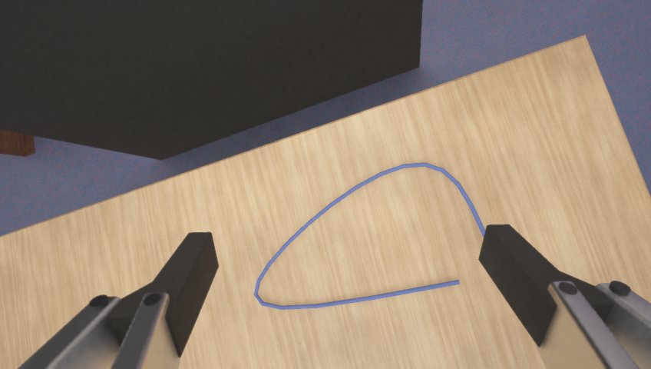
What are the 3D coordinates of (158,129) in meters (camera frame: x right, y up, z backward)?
(-0.530, 0.174, -1.022)

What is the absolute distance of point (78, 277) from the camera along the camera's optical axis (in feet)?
1.032

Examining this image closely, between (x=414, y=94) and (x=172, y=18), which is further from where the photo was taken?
(x=172, y=18)

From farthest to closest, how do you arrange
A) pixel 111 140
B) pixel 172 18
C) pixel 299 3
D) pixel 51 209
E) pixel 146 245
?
pixel 51 209
pixel 111 140
pixel 299 3
pixel 172 18
pixel 146 245

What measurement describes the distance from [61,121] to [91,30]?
1.278ft

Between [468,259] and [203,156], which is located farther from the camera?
[203,156]

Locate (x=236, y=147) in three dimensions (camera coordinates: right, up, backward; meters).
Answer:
(-0.337, 0.139, -1.225)

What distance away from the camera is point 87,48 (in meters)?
0.607

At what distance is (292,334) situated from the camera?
25.5 centimetres

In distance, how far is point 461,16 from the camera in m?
1.045

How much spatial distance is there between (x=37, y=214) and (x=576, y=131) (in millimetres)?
1946

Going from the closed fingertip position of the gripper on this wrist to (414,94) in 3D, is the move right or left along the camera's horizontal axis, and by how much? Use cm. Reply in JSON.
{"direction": "right", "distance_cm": 5.8}

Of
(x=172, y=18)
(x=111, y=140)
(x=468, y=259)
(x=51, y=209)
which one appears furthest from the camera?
(x=51, y=209)

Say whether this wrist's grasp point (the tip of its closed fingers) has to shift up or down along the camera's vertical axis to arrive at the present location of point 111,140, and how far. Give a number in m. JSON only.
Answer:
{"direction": "up", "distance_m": 0.164}

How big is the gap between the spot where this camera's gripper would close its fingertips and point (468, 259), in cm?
13.4

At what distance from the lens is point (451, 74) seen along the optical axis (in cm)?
104.1

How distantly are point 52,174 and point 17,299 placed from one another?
1462 millimetres

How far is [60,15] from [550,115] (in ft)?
2.273

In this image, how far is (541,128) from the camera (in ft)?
0.720

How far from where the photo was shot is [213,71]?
2.575ft

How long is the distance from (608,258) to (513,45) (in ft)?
3.314

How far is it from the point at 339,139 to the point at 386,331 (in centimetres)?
14.9

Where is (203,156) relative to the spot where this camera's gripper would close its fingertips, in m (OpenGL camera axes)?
(-0.485, 0.135, -1.130)

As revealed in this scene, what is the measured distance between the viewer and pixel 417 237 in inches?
9.27

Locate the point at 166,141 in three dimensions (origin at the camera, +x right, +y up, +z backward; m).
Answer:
(-0.555, 0.152, -1.129)

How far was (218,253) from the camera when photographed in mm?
277
